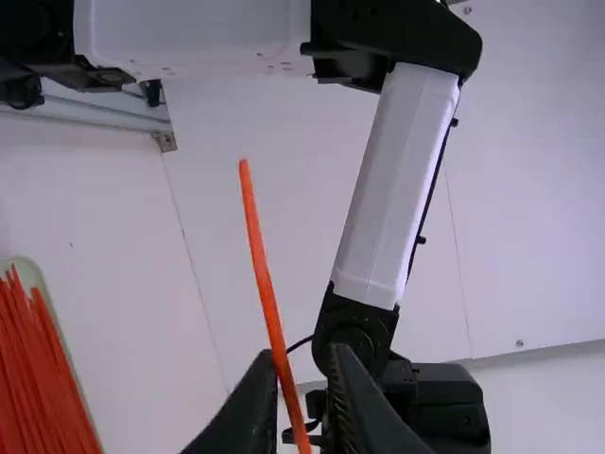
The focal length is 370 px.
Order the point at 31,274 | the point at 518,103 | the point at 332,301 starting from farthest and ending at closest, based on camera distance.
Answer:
the point at 518,103
the point at 31,274
the point at 332,301

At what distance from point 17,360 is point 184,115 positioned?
1.867ft

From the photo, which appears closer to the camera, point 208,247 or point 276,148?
point 276,148

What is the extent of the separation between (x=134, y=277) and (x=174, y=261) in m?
0.156

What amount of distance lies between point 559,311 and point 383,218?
78.8cm

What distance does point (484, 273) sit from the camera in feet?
2.709

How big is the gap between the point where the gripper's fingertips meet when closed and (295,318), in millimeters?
804

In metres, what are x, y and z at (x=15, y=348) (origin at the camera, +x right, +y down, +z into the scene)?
(-0.303, 0.123, 0.385)

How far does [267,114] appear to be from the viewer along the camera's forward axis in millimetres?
790

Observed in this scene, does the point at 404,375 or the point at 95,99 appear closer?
the point at 404,375

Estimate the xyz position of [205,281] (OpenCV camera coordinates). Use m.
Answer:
(-0.232, 0.118, 0.876)

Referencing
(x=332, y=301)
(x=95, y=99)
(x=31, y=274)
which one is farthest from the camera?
(x=95, y=99)

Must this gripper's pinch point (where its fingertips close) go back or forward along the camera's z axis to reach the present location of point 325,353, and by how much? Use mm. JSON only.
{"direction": "forward", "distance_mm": 178}

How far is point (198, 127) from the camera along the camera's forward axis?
2.638 feet

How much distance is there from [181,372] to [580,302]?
879mm

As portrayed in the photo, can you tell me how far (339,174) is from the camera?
0.804m

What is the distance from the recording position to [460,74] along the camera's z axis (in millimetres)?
257

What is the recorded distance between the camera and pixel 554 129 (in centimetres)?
75.9

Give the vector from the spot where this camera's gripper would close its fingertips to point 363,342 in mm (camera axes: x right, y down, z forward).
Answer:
(42, 45, 172)

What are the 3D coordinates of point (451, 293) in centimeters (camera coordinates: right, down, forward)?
(33.6, 14.1, 84.1)

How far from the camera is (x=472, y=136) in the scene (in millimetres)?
770

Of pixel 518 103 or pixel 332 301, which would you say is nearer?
pixel 332 301

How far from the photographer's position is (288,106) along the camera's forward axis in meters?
0.784

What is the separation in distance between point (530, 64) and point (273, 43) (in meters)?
0.690

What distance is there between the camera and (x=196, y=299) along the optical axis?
0.860 metres

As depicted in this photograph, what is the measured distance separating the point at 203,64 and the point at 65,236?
0.337 m

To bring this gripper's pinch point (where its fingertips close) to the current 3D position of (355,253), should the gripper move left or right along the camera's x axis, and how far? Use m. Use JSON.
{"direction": "right", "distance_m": 0.038}
